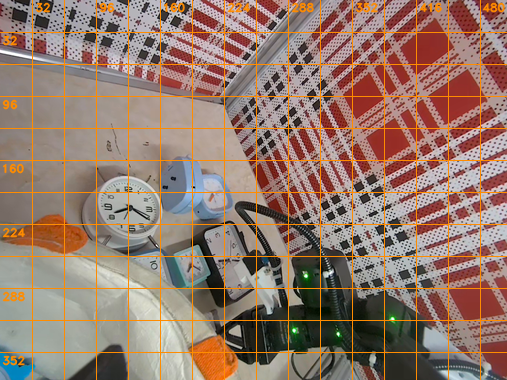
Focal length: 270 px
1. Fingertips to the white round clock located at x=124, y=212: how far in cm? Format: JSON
{"value_cm": 39.9}
